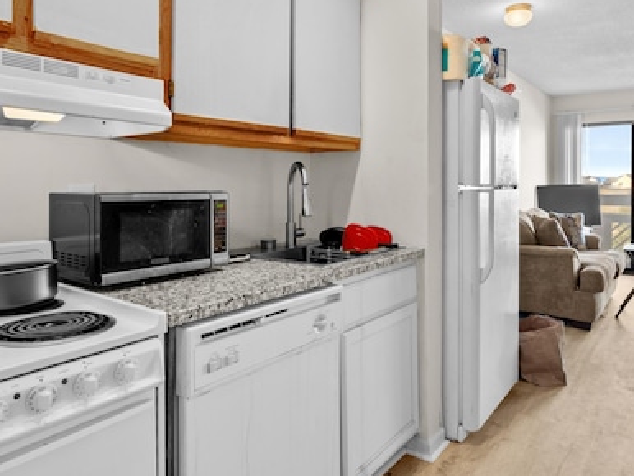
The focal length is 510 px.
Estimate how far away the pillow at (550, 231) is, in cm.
437.9
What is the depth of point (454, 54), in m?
2.48
